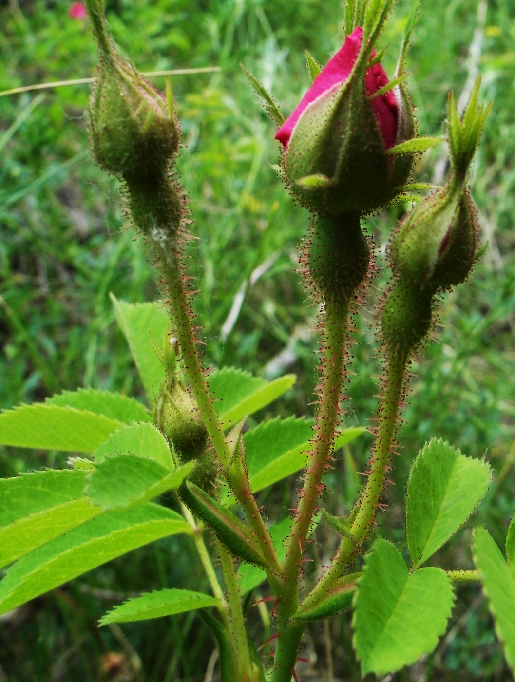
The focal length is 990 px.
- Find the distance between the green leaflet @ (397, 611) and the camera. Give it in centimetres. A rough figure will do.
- about 14 cm
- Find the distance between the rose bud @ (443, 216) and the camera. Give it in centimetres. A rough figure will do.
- about 15 cm
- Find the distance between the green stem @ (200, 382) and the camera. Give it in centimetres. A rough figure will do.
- about 17 cm
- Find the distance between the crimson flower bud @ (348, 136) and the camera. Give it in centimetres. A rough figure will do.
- about 14 cm
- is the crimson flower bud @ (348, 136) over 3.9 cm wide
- nope
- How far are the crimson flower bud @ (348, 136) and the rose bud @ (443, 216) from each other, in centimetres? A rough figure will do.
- about 2 cm
